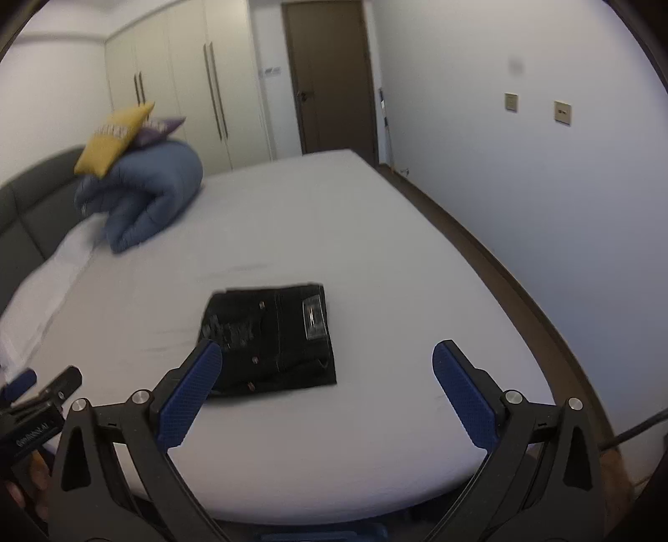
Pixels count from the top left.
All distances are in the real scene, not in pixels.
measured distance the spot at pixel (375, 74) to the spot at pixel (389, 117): 59 cm
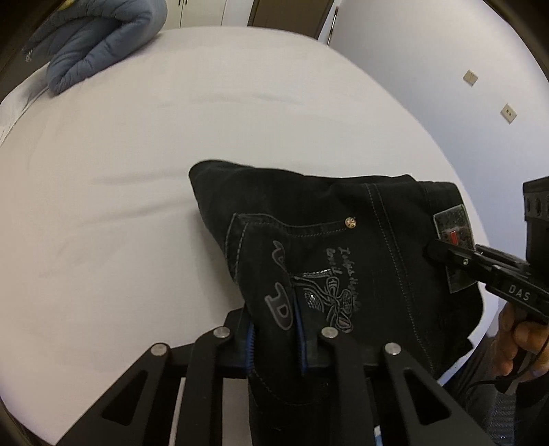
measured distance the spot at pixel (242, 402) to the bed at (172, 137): 31 cm
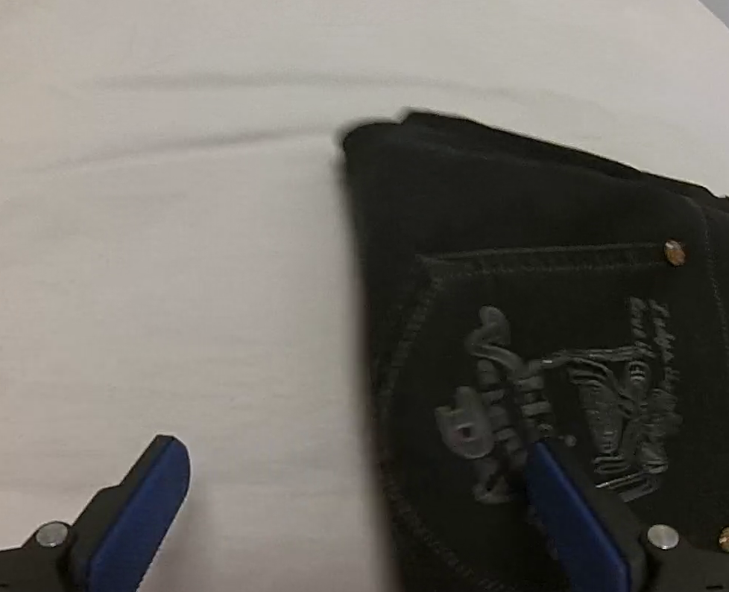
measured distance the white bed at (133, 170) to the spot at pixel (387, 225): 12 cm
